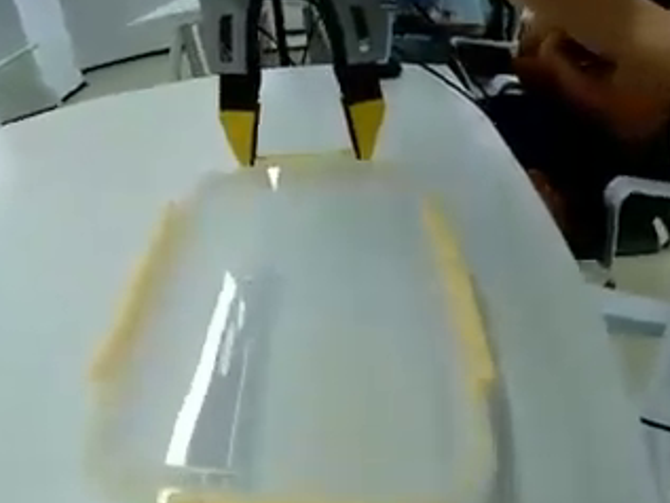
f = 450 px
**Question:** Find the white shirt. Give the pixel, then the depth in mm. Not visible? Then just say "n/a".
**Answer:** n/a

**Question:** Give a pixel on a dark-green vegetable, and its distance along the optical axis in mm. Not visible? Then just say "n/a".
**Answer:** n/a

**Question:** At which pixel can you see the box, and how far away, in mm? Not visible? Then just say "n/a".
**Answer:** 301,351, 251 mm

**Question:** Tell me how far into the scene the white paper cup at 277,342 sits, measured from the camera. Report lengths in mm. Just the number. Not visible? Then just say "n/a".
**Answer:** n/a

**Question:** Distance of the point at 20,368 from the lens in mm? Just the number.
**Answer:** 244

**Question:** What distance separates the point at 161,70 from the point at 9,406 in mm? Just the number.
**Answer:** 4154

